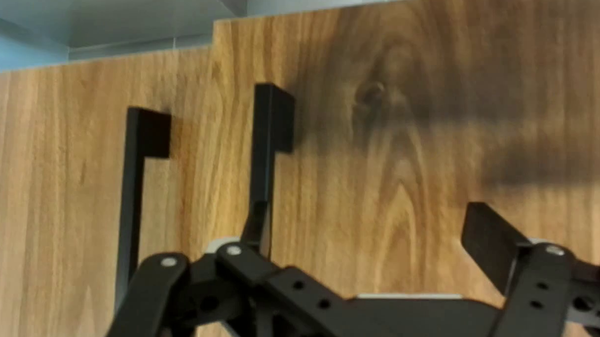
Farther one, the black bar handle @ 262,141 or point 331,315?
the black bar handle @ 262,141
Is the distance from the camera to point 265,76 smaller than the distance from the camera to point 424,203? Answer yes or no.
no
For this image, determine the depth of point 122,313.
0.086 m
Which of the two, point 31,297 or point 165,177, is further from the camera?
point 31,297
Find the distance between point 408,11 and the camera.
0.213 m
